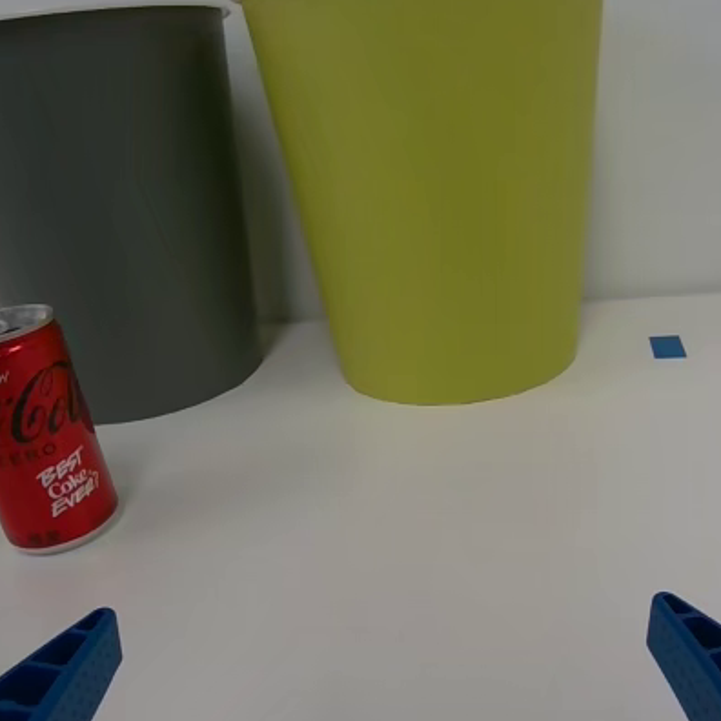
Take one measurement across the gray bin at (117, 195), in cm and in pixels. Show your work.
True size ≈ 22.8 cm
Edges: (75, 12), (124, 421)
Size in the image = sqrt((124 - 75)^2 + (421 - 12)^2) = 412 px
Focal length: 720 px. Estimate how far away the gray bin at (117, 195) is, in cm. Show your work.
Distance = focal length * true size / size in the image = 720 * 22.8 / 412 = 39.8 cm
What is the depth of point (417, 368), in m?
0.41
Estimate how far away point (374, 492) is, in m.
0.34
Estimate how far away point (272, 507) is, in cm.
34.2
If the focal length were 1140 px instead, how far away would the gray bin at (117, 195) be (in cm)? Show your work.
Distance = focal length * true size / size in the image = 1140 * 22.8 / 412 = 63.1 cm
